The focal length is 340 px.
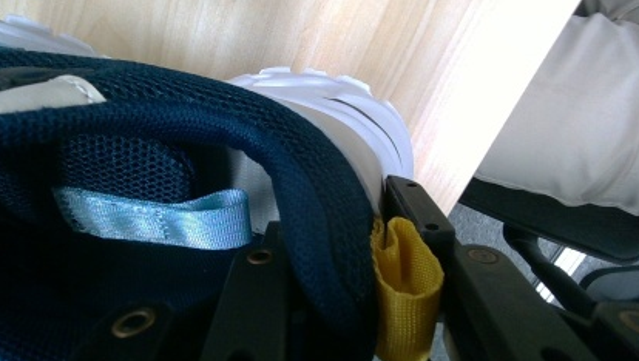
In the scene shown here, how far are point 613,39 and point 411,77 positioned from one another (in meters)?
0.253

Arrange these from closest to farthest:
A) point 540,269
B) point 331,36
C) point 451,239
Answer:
point 451,239, point 331,36, point 540,269

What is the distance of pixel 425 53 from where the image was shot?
0.211m

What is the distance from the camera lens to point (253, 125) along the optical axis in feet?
0.255

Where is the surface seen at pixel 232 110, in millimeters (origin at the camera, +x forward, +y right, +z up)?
(78, -20, 16)

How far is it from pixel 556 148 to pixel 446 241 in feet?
1.056

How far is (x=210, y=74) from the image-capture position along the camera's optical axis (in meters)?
0.207

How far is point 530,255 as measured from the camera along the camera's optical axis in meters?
0.530

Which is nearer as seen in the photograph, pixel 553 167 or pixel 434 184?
pixel 434 184

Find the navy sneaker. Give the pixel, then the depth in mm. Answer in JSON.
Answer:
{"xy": [227, 136], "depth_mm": 79}

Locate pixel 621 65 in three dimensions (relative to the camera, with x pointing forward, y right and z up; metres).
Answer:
(0.305, 0.278, 0.106)

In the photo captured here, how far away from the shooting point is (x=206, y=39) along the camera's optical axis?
200mm

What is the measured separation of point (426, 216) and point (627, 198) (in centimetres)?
39.6

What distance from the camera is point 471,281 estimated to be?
0.212 ft

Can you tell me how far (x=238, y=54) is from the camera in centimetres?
20.4

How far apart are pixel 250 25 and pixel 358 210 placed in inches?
6.50

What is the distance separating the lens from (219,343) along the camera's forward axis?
0.051m

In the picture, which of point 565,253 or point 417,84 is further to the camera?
point 565,253
